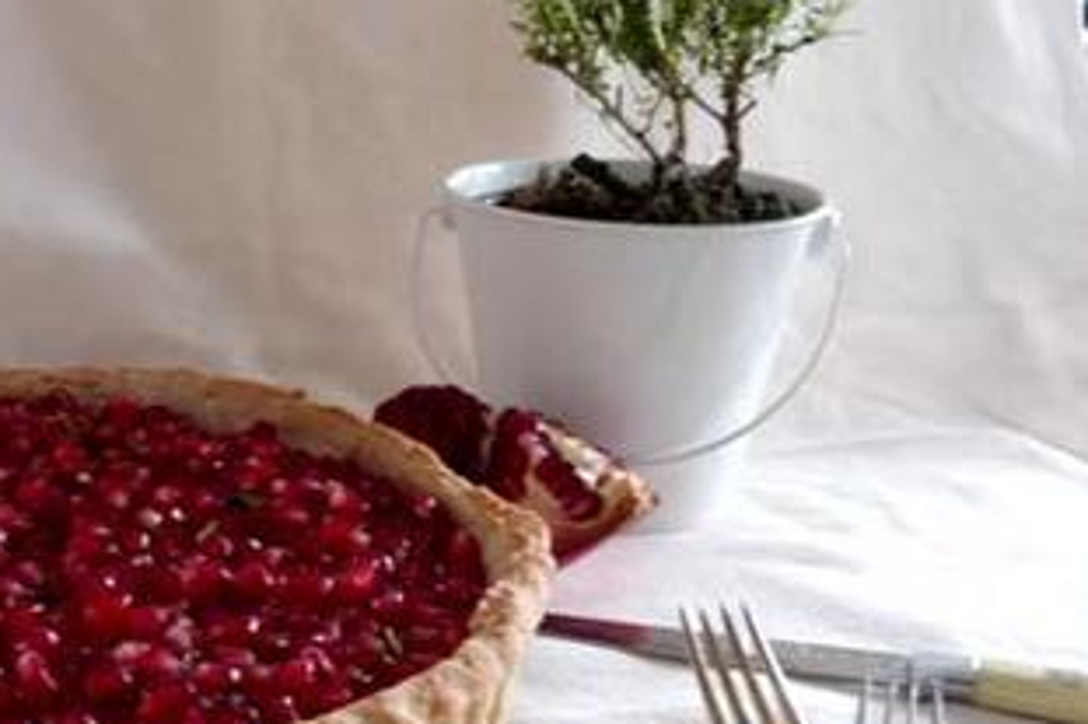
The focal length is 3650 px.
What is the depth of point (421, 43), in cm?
112.5
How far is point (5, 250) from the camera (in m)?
1.13
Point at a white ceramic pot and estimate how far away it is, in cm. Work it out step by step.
Pixel: (641, 323)
Edges: (428, 222), (806, 379)
Size in the image = sqrt((806 - 428)**2 + (379 - 222)**2) = 409 px
Physical size ~ 11.6 cm
Depth = focal length * physical size / size in the image = 3650 * 11.6 / 409 = 103.5 cm
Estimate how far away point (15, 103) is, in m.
1.12
